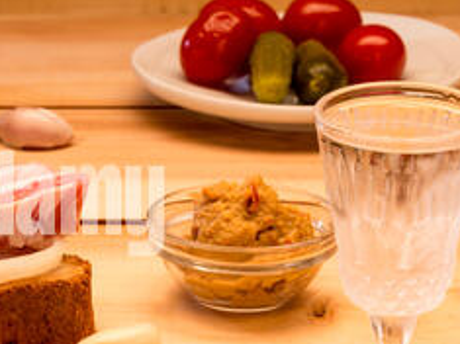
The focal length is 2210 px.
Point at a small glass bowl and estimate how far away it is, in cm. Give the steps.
Location: (239, 262)
Opposite edges: (151, 243), (327, 258)
Apparent size = √((327 - 151)² + (258 - 243)²) = 177 px
Real size ≈ 6.0 cm
Distance = focal length × real size / apparent size = 2210 × 6.0 / 177 = 74.9 cm
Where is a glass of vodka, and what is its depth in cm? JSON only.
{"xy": [398, 239], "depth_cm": 64.2}
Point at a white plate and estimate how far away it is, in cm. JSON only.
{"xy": [414, 32], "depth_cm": 102.0}
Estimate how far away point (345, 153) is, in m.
0.639
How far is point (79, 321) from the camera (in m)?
0.736
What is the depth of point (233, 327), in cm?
75.0
